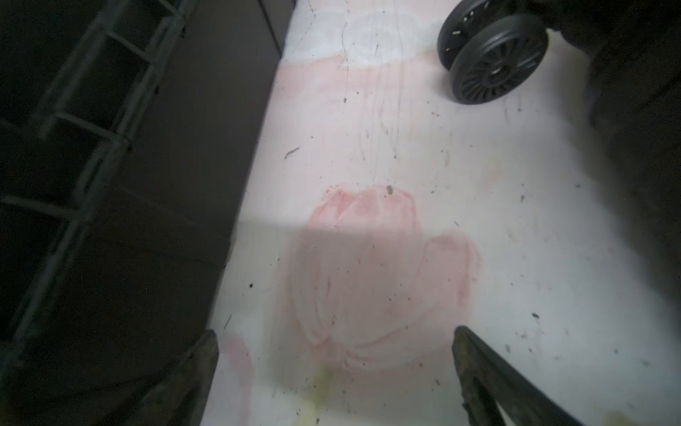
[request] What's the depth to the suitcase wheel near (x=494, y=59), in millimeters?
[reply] 144 mm
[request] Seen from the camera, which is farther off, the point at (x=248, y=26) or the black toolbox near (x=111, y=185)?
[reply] the point at (x=248, y=26)
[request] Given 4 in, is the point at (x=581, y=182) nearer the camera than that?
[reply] nope
